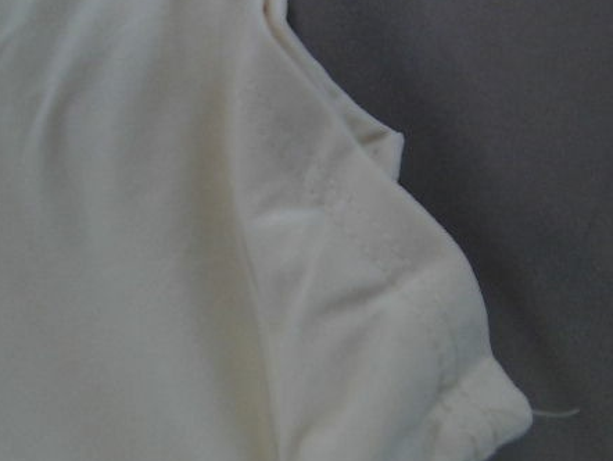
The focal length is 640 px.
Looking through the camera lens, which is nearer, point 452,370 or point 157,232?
point 452,370

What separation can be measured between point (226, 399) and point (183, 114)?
8.8cm

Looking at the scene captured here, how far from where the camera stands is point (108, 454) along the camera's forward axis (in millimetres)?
180

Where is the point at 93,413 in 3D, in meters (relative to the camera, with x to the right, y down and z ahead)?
(-0.063, 0.054, 0.184)

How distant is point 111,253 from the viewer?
0.193 metres

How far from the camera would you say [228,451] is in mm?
171

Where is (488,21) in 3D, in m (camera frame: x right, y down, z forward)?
(0.051, -0.059, 0.189)

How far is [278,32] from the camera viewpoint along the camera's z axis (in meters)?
0.194

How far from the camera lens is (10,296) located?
0.195m

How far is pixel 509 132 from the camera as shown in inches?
7.45

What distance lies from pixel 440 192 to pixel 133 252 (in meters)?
0.093

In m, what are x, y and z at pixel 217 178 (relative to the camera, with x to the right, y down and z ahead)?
(-0.027, -0.016, 0.195)

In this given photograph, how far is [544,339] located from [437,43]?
0.297 feet

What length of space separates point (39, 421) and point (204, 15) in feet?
0.442

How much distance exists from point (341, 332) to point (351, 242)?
0.025 metres

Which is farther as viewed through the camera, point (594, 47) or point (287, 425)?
point (594, 47)

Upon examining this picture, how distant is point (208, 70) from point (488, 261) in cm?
10.2

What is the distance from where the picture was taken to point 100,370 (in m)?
0.187

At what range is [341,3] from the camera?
0.191 meters

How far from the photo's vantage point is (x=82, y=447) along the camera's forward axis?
18.2 centimetres

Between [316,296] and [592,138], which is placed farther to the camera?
[592,138]
